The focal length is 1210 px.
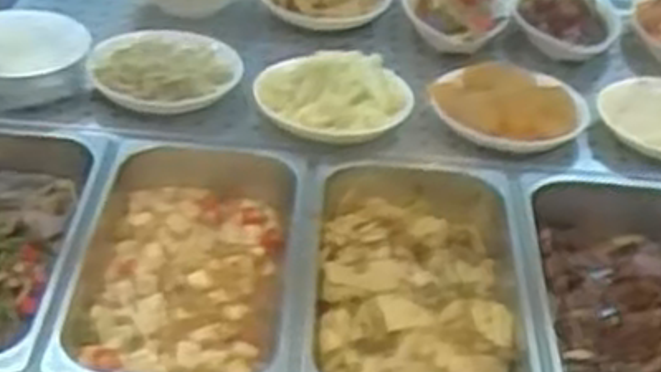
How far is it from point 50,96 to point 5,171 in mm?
83

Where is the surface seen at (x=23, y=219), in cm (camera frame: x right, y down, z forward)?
(-25.3, 2.7, 99.2)

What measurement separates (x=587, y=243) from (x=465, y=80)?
0.658 feet

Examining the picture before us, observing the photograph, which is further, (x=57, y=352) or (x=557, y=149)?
(x=557, y=149)

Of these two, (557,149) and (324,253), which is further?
(557,149)

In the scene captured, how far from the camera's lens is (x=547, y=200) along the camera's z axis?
3.592 feet

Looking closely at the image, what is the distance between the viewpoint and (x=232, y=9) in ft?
4.248

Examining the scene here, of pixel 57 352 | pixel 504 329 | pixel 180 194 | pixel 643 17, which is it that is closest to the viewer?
pixel 57 352

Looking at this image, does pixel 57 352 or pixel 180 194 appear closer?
pixel 57 352

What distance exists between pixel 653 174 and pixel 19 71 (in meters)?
0.585

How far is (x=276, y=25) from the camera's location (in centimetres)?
129.3

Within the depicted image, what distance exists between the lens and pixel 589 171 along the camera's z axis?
3.638 feet

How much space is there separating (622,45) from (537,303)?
1.459ft

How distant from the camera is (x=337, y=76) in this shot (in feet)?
3.622

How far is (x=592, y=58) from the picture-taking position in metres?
1.281

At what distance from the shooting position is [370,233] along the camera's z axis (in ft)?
3.368

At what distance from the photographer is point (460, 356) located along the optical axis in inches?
35.40

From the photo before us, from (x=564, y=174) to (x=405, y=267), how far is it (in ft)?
0.605

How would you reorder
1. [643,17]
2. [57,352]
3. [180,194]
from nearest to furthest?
[57,352]
[180,194]
[643,17]

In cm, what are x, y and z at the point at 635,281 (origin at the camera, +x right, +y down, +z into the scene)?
(25.8, 8.1, 103.6)

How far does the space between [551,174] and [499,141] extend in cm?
5.8

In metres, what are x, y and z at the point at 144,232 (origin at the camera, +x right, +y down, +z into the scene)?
(-0.157, 0.039, 1.017)

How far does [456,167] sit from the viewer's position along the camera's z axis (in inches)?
43.20
